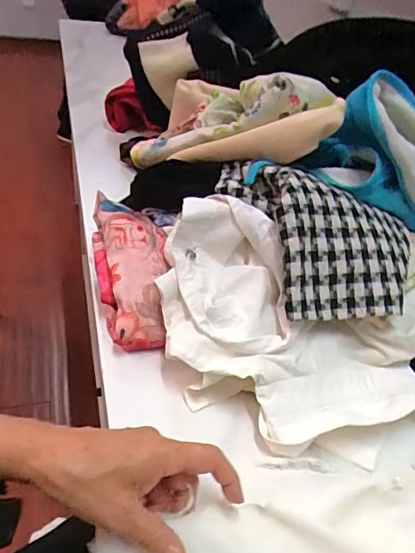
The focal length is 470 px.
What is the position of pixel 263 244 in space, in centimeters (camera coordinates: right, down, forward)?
(5.6, -3.2, 47.5)

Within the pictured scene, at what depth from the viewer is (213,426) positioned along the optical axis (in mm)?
429

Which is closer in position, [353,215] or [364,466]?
[364,466]

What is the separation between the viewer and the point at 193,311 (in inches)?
17.46

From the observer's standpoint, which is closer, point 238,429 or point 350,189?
point 238,429

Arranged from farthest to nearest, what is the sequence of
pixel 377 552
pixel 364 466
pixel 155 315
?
pixel 155 315, pixel 364 466, pixel 377 552

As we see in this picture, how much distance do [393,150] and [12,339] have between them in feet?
3.981

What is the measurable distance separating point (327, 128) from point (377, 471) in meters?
0.333

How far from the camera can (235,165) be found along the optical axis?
54.0 cm

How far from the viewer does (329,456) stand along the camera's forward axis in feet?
1.347

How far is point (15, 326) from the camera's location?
1378 mm

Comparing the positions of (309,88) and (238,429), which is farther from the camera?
(309,88)

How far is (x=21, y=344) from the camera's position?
4.564 feet

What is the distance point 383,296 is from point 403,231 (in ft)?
0.344

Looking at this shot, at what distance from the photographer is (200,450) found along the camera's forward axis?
0.330 metres

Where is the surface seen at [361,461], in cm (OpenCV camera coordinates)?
(13.4, 16.1, 41.0)

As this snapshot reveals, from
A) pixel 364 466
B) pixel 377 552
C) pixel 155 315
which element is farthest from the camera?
pixel 155 315

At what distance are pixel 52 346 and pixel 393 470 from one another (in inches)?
47.64

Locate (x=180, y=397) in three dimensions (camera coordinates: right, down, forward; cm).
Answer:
(-2.5, 11.4, 44.4)

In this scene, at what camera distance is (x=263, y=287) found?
1.532 ft

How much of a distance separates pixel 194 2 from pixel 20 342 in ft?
3.571

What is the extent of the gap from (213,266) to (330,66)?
0.989ft

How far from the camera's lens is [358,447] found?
1.373 ft
